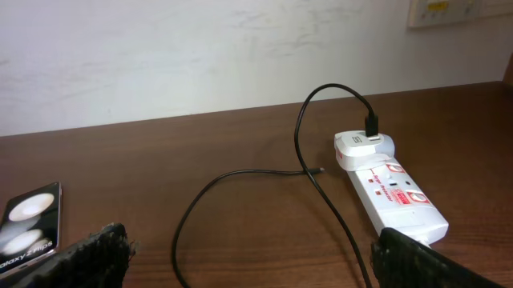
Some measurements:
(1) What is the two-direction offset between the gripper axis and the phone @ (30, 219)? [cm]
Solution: 31.2 to the left / 17.5 down
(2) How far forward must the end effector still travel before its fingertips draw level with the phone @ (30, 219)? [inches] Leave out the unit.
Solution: 8.2
